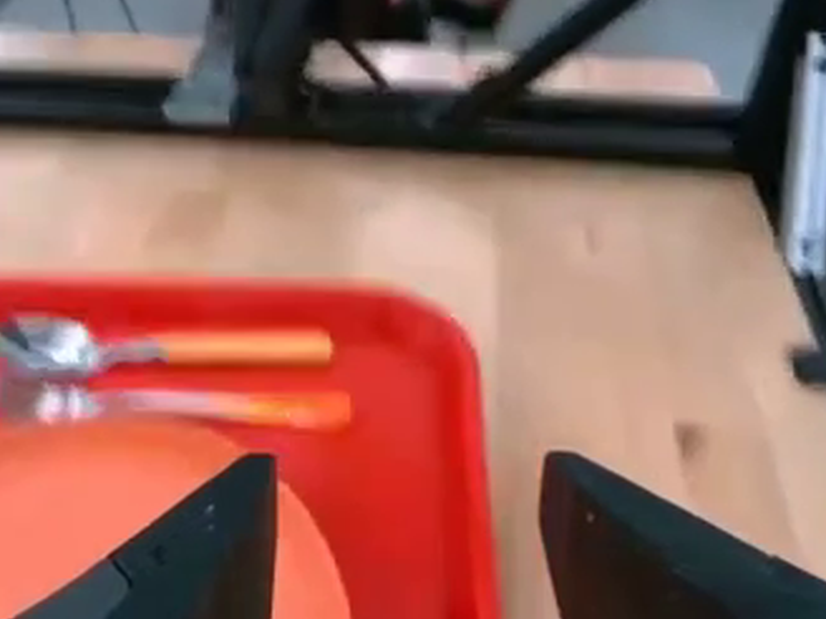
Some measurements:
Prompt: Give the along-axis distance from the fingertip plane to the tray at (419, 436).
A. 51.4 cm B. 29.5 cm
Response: B.

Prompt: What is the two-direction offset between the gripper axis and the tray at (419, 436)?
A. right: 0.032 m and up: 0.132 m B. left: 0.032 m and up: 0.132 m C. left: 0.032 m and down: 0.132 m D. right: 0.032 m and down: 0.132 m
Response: D.

